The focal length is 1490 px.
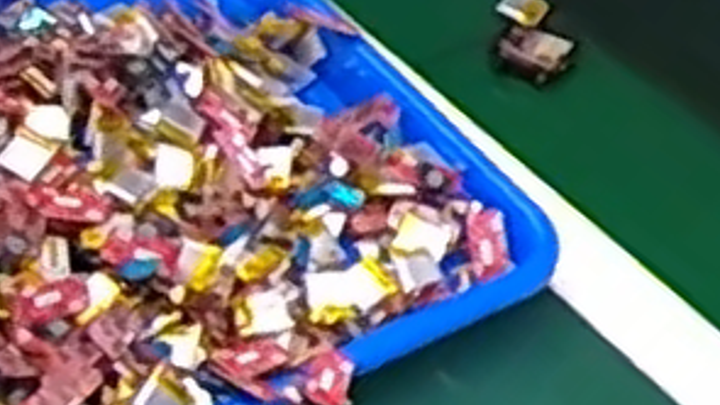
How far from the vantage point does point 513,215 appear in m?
0.62

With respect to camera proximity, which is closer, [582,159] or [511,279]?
[511,279]

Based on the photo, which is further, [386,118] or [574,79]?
[574,79]

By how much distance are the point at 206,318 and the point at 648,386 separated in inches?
6.97

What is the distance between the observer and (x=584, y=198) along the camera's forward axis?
76.1cm

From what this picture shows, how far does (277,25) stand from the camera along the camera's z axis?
69.6cm

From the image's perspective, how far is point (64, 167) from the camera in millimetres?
591

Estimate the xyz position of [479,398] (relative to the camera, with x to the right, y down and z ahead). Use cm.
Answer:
(4.6, 7.7, 58.3)

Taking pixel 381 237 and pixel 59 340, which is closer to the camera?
pixel 59 340

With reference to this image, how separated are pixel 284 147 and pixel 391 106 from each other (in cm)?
5.1

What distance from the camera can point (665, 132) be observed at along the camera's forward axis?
75.4cm

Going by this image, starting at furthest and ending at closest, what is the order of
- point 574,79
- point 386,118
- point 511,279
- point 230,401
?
point 574,79 > point 386,118 > point 511,279 > point 230,401

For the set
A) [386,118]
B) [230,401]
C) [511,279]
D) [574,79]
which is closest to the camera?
[230,401]

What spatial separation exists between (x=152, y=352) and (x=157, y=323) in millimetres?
19

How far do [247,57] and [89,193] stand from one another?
11.1 centimetres

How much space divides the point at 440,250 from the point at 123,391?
5.72 inches

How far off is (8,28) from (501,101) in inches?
9.33

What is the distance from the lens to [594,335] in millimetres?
593

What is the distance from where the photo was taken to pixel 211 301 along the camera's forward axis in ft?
1.88

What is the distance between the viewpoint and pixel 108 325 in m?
0.55

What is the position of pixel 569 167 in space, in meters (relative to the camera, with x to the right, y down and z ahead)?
(0.105, -0.018, 0.751)

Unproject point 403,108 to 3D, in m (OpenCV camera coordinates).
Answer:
(0.019, -0.041, 0.656)

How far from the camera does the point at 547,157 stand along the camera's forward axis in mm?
746
